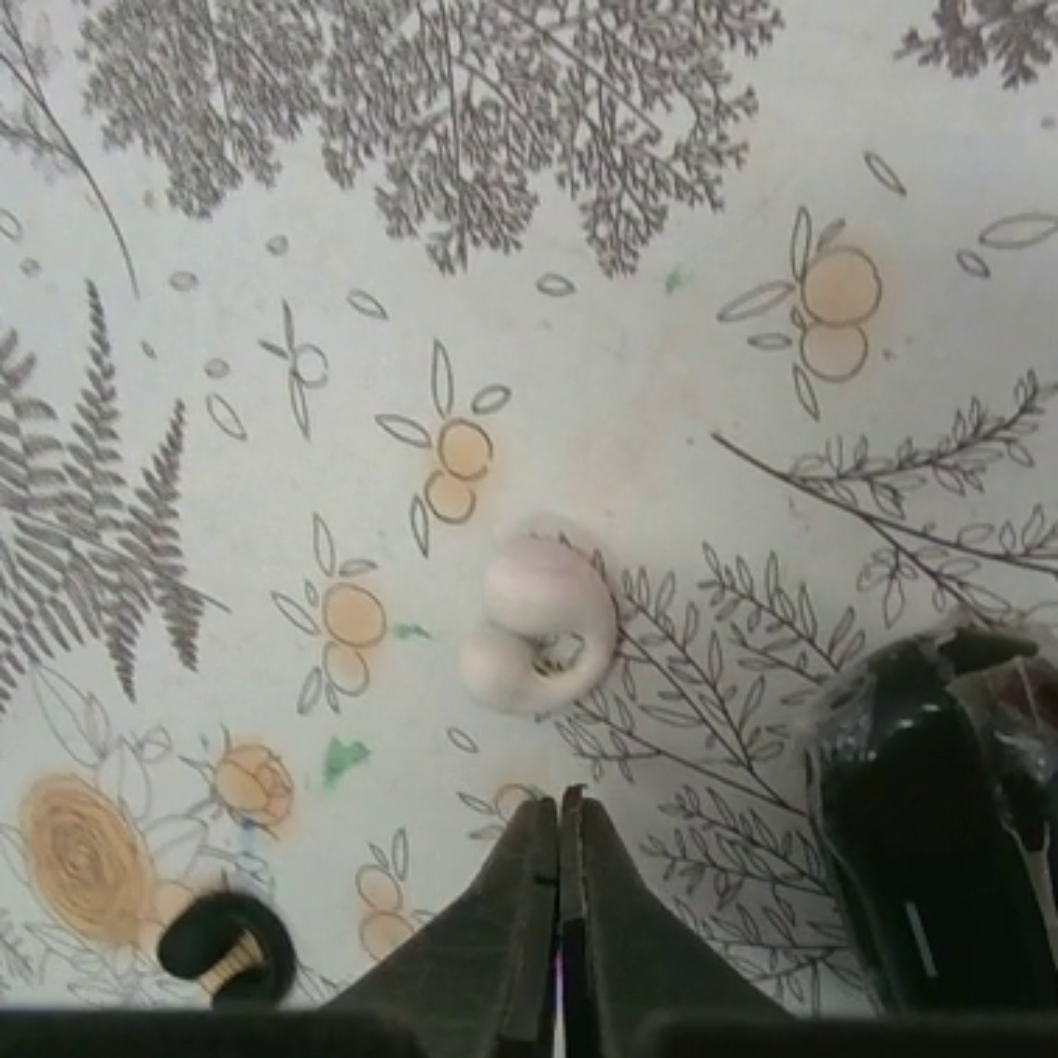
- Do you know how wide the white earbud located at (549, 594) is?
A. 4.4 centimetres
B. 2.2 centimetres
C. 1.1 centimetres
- B
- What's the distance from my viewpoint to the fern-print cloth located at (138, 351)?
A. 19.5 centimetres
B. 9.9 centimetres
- A
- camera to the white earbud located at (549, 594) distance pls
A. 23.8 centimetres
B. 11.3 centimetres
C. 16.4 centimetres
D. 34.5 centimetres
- C
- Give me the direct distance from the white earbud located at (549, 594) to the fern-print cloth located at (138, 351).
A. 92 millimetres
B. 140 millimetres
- A
